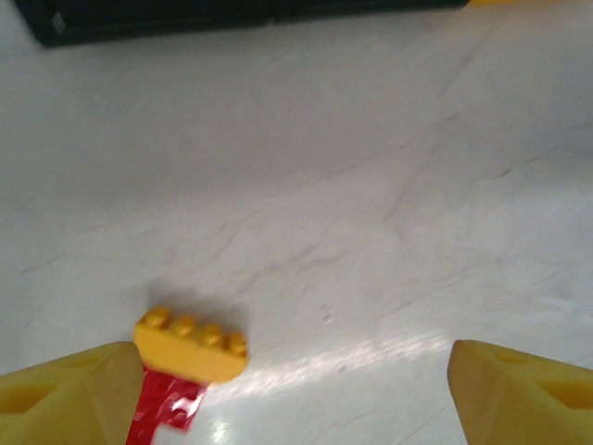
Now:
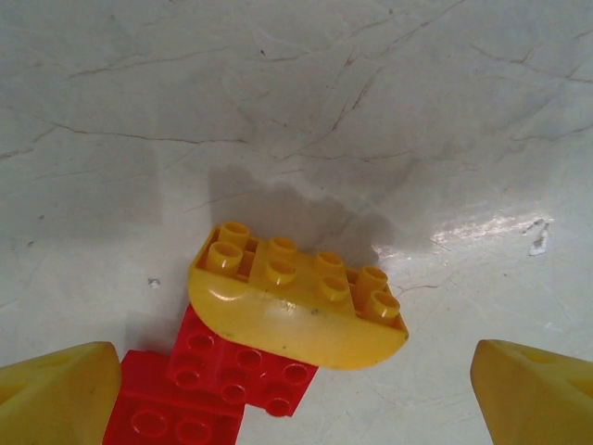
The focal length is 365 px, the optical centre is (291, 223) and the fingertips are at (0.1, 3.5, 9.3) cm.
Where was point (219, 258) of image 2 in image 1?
[151, 320]
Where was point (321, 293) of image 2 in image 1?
[204, 341]
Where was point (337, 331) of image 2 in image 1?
[212, 359]
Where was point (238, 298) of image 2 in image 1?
[160, 341]
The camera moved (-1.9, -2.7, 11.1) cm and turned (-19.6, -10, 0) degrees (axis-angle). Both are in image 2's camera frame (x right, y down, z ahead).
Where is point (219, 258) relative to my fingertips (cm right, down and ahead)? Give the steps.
Same point in image 1: (151, 320)
Lens distortion: small
Without the rotation = (151, 320) rotated by (19.6, 10, 0) degrees = (224, 191)
Shift in y = 191 − 258 = -67 px
Pixels from centre = 191 − 223 = -32 px
Depth = (focal length × move down − pixels from centre × move ahead) / shift = (365 × (-2.7) − (-32) × 11.1) / (-67) = (-985.5 − (-355.2)) / (-67) = -630.3 / (-67) = 9.4 cm
Right of the camera = (x − centre x) × depth / focal length = (219 − 291) × 9.4 / 365 = -1.9 cm
Down from the camera = (y − centre y) × depth / focal length = (258 − 223) × 9.4 / 365 = 0.9 cm
Offset = (right, down, depth) − fingertips = (-1.9, 0.9, 9.4) − (0.1, 3.5, 9.3) = (-2.0, -2.6, 0.1) cm
Between the fingers? no
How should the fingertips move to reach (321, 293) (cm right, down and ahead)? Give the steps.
Same point in image 1: (204, 341)
Lens distortion: small
Without the rotation = (204, 341) rotated by (19.6, 10, 0) degrees = (272, 211)
Shift in y = 211 − 293 = -82 px
Pixels from centre = 211 − 223 = -12 px
Depth = (focal length × move down − pixels from centre × move ahead) / shift = (365 × (-2.7) − (-12) × 11.1) / (-82) = (-985.5 − (-133.2)) / (-82) = -852.3 / (-82) = 10.4 cm
Right of the camera = (x − centre x) × depth / focal length = (321 − 291) × 10.4 / 365 = 0.9 cm
Down from the camera = (y − centre y) × depth / focal length = (293 − 223) × 10.4 / 365 = 2.0 cm
Offset = (right, down, depth) − fingertips = (0.9, 2.0, 10.4) − (0.1, 3.5, 9.3) = (0.8, -1.5, 1.1) cm
Between the fingers? no
